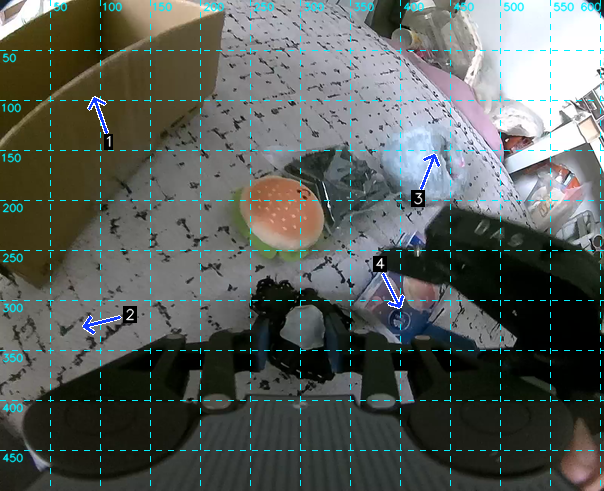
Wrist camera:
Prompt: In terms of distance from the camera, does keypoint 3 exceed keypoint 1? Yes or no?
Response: yes

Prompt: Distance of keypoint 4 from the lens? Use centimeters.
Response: 16.9cm

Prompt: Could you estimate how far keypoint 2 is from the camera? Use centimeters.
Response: 12.1cm

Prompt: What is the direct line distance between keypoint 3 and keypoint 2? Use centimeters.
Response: 27.4cm

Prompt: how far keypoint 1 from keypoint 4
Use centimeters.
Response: 20.4cm

